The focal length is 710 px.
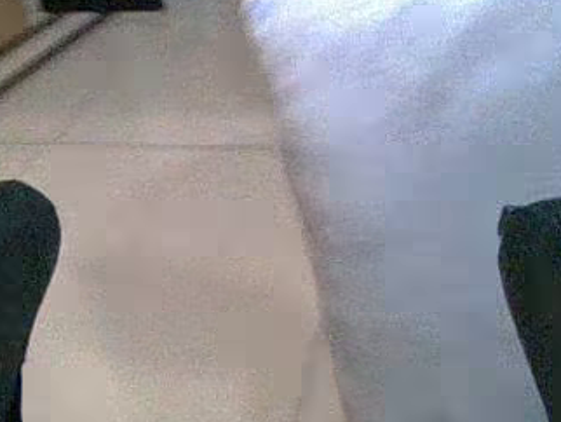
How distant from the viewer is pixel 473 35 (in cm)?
24.3

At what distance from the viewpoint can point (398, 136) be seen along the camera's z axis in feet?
0.844

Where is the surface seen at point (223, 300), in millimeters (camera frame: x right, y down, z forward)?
(-66, 103, 831)

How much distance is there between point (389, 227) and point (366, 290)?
0.100ft

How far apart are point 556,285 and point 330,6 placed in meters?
0.214

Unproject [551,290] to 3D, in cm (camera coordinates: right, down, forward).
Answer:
(3.3, 1.0, 9.2)

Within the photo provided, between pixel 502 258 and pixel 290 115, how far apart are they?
7.45 inches

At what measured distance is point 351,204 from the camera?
0.896ft

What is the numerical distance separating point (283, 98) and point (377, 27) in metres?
0.049

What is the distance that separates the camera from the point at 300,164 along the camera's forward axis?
0.289 m

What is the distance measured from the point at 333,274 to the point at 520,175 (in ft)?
0.293

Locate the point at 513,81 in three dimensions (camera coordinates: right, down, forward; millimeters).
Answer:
(75, -42, 235)

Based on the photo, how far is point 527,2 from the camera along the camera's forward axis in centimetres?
23.5

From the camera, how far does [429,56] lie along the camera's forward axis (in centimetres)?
25.0

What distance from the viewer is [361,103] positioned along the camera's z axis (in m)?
0.265

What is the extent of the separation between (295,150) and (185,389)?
50.6cm

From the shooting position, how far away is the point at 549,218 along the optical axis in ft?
0.301

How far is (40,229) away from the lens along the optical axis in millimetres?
92
